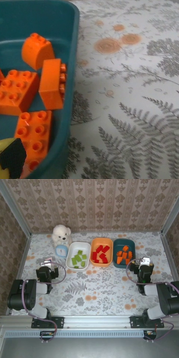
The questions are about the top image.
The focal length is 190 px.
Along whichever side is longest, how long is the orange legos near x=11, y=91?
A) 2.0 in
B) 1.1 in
A
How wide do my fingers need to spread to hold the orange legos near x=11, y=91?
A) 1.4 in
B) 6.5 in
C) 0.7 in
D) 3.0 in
A
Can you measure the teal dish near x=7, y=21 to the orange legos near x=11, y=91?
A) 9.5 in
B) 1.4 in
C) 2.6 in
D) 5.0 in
D
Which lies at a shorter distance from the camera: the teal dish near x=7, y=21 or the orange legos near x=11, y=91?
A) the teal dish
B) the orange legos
B
